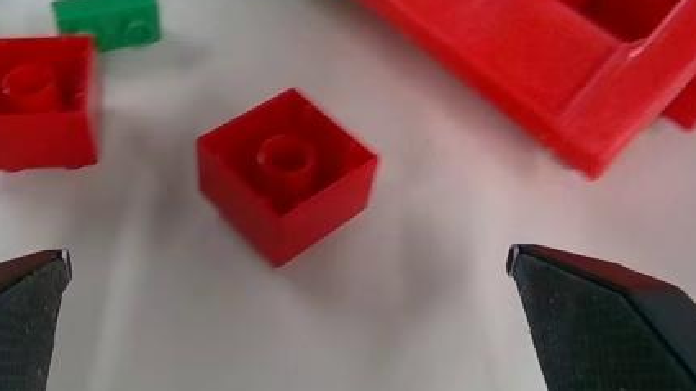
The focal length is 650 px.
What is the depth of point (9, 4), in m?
0.228
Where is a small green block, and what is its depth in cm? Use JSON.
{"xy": [120, 17], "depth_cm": 19.9}
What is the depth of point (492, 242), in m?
0.172
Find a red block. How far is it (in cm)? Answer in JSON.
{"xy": [284, 175], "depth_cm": 15.2}
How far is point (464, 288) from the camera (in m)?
0.163
